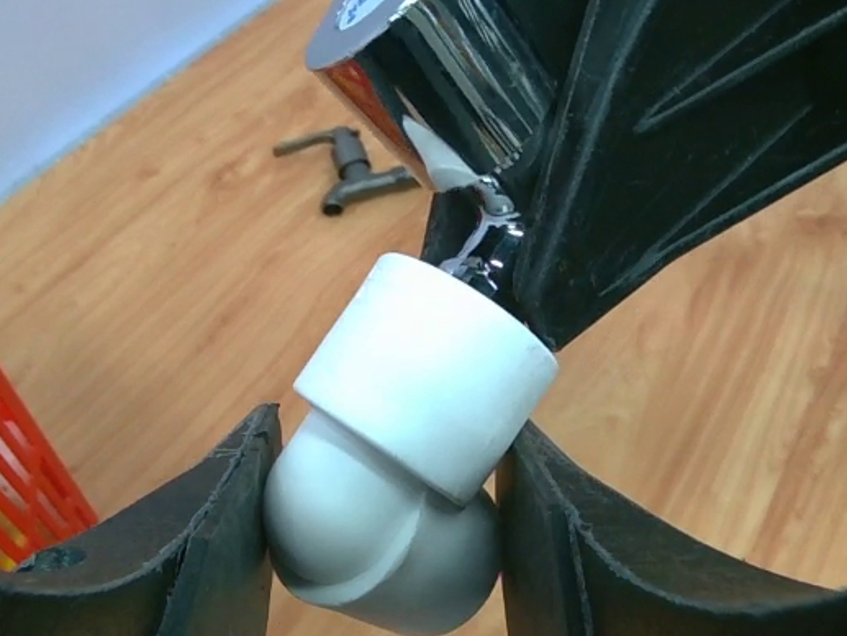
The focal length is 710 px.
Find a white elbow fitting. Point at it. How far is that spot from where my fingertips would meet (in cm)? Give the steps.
Where the fingertips would meet: pixel (391, 424), depth ≈ 14.9 cm
White elbow fitting: pixel (426, 376), depth ≈ 11.1 cm
Ahead = object depth − fingertip depth = 11.1 − 14.9 = -3.8 cm
Right of the fingertips ≈ 0.6 cm
Down from the fingertips ≈ -1.2 cm
Straight-line distance = √(ahead² + right² + down²) = √((-3.8)² + 0.6² + (-1.2)²) = 4.0 cm
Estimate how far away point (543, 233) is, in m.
0.110
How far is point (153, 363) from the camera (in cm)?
50.7
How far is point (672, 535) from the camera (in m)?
0.087
